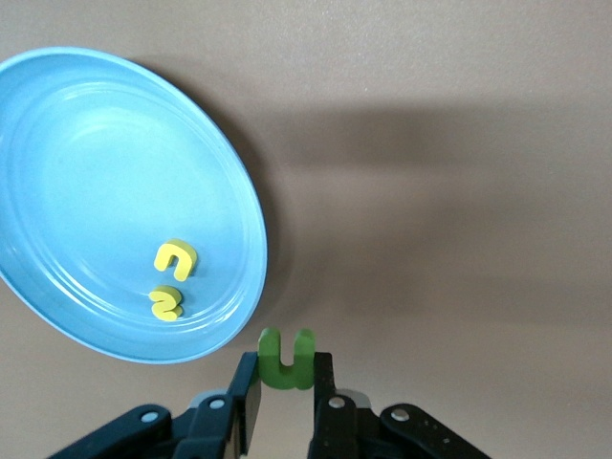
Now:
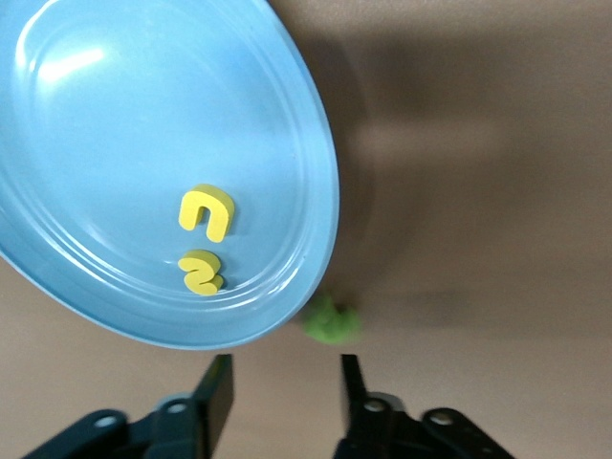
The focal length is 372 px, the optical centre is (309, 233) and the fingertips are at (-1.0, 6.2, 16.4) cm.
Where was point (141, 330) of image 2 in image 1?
[110, 346]
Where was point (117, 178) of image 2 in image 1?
[109, 229]
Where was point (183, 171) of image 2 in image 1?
[160, 228]
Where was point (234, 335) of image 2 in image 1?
[186, 353]
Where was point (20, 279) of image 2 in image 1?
[16, 300]
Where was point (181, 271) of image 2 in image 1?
[150, 301]
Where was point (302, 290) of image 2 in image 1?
[238, 321]
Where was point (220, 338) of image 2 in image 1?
[175, 355]
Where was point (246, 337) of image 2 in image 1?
[194, 354]
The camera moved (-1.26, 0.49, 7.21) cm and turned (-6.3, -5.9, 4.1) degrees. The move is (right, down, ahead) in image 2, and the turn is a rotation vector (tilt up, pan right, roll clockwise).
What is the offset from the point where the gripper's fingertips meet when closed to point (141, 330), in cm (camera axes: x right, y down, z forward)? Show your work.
Same point in image 1: (110, 346)
Lens distortion: small
With the camera's turn undone = (110, 346) rotated by (6.3, 5.9, -4.1) degrees = (168, 310)
Parallax in x = 168 - 141 = 27 px
Pixels from centre = 168 - 309 = -141 px
Depth = (focal length * move right - pixels from centre * move ahead) / parallax = (372 * (-1.26) - (-141) * 7.21) / 27 = (-468.72 - (-1016.61)) / 27 = 547.89 / 27 = 20.3 cm
Right of the camera = (x - centre x) * depth / focal length = (141 - 309) * 20.3 / 372 = -9.2 cm
Down from the camera = (y - centre y) * depth / focal length = (330 - 233) * 20.3 / 372 = 5.3 cm
From the fingertips = (right, down, depth) - fingertips = (-9.2, 5.3, 20.3) - (-1.0, 6.2, 16.4) = (-8.2, -0.9, 3.9) cm
Between the fingers? no
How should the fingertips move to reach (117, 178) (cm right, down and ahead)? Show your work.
Same point in image 1: (109, 229)
Lens distortion: small
With the camera's turn undone = (109, 229) rotated by (6.3, 5.9, -4.1) degrees = (154, 201)
Parallax in x = 154 - 117 = 37 px
Pixels from centre = 154 - 309 = -155 px
Depth = (focal length * move right - pixels from centre * move ahead) / parallax = (372 * (-1.26) - (-155) * 7.21) / 37 = (-468.72 - (-1117.55)) / 37 = 648.83 / 37 = 17.5 cm
Right of the camera ≈ -9.1 cm
Down from the camera ≈ -2.7 cm
From the fingertips = (right, down, depth) - fingertips = (-9.1, -2.7, 17.5) - (-1.0, 6.2, 16.4) = (-8.1, -8.9, 1.1) cm
Between the fingers? no
